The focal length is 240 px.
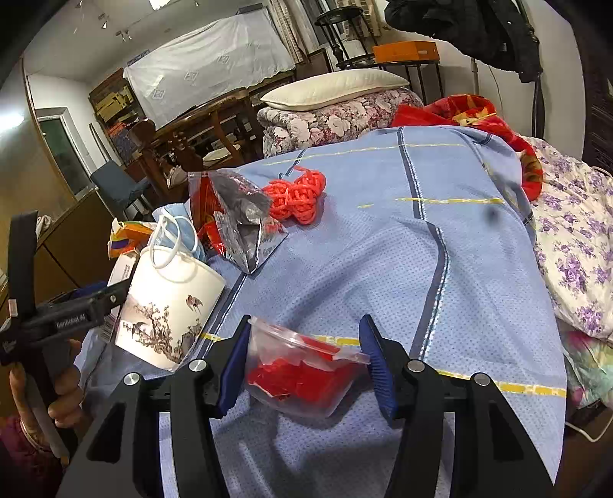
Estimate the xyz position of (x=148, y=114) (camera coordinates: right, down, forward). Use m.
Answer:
(-1.932, -1.777, 1.961)

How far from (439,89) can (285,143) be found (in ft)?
3.545

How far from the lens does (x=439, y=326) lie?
0.108 meters

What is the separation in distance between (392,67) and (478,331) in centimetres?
165.0

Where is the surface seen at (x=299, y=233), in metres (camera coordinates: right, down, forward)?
(-0.008, -0.024, 0.208)

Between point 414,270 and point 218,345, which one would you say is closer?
point 218,345

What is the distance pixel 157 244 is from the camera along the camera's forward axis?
156 millimetres

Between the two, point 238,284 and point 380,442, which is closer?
point 380,442

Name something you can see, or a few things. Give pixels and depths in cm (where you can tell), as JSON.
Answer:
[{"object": "opened silver-and-red foil bag", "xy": [234, 222], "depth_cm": 17.0}, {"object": "red knotted cord", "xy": [299, 195]}, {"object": "blanket", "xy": [422, 268], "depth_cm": 13.6}, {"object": "paper cup", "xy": [169, 307], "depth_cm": 14.3}]

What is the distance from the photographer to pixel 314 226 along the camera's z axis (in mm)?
206

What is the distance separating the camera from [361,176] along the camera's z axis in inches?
9.81

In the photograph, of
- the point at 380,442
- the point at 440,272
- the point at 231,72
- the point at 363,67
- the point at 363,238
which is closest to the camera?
the point at 380,442

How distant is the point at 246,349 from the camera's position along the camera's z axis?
95mm

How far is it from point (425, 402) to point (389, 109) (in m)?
1.156

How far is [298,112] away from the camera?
2.725 ft

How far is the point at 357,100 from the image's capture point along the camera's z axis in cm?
86.8

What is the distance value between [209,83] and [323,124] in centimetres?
240.8

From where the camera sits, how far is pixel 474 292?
110mm
